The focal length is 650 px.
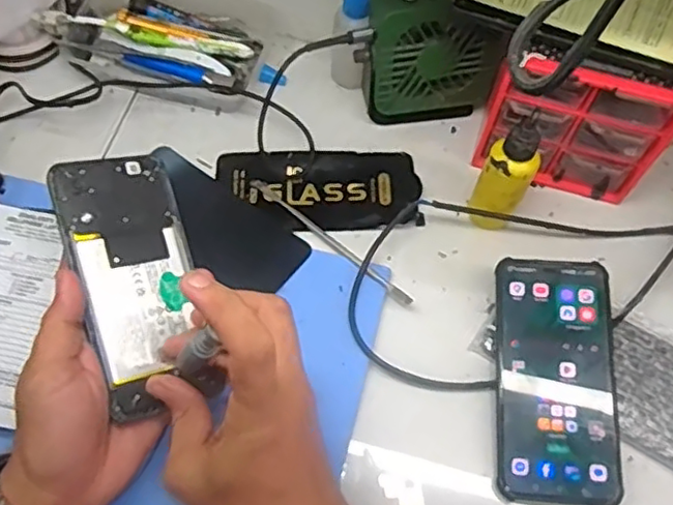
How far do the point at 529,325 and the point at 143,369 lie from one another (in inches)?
10.23

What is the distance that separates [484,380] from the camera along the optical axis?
0.458 metres

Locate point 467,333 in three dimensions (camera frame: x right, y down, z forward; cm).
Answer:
(9.5, 5.9, 47.7)

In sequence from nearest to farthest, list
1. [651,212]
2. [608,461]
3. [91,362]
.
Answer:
1. [91,362]
2. [608,461]
3. [651,212]

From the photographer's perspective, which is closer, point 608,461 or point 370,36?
point 608,461

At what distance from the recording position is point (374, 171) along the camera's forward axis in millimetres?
541

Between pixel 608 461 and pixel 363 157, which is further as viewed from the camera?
pixel 363 157

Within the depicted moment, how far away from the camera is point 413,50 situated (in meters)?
0.499

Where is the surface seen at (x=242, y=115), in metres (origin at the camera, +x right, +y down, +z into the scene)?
(-0.080, -0.116, 0.558)

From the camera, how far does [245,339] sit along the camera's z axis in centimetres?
29.8

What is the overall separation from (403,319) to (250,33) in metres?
0.294

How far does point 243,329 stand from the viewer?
29.8 centimetres

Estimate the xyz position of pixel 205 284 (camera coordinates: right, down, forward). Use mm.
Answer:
(-62, 15, 306)

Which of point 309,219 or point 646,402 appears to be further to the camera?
point 309,219

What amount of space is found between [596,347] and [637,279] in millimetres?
73

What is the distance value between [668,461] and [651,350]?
0.244 ft

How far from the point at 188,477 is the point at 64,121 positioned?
1.143ft

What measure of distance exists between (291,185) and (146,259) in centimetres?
15.7

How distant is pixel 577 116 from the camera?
47.8cm

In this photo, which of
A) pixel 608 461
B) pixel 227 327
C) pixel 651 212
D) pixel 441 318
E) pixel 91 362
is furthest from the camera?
pixel 651 212

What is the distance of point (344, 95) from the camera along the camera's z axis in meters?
0.570

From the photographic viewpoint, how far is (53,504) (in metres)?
0.350

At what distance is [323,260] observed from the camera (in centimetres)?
49.1
